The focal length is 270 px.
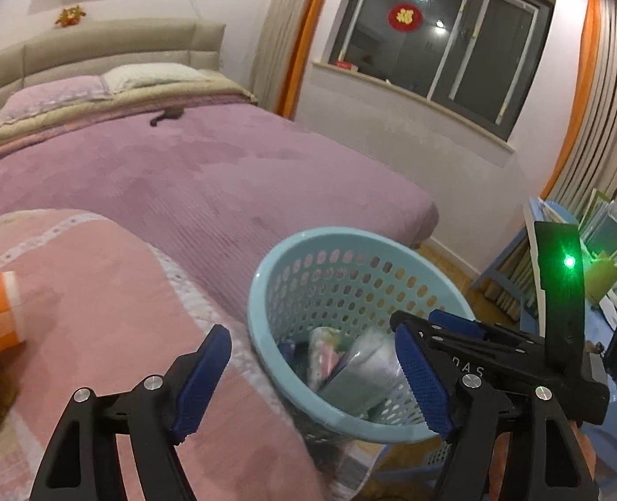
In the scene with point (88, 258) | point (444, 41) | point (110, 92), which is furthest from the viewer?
point (444, 41)

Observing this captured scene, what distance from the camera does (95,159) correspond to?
0.66 m

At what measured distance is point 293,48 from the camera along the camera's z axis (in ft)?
5.68

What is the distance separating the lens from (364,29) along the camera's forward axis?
153.3 centimetres

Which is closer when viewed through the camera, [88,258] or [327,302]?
[88,258]

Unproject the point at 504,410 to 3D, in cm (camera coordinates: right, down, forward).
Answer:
(6.0, 4.9, 5.6)

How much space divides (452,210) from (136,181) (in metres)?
1.72

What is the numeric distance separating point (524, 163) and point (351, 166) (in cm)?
111.6

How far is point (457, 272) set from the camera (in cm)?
163.2

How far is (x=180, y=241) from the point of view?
0.49 metres

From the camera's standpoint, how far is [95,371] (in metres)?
0.12

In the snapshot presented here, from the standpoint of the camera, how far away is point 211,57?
167.0cm

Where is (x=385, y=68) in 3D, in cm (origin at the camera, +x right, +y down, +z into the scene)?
(54.7, -132.2, 159.1)

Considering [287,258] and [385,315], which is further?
[385,315]

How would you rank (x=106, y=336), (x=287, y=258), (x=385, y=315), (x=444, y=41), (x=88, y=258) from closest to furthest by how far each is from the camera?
1. (x=106, y=336)
2. (x=88, y=258)
3. (x=287, y=258)
4. (x=385, y=315)
5. (x=444, y=41)

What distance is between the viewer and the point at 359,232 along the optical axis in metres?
0.35

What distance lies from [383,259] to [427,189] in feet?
5.02

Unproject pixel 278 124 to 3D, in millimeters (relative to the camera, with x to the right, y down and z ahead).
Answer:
(-158, -658, 1306)

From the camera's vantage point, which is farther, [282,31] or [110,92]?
[282,31]

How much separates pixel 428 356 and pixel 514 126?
1770 millimetres

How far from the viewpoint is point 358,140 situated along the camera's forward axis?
185.5cm

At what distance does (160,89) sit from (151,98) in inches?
3.29

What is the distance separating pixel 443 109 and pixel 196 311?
178.2 centimetres
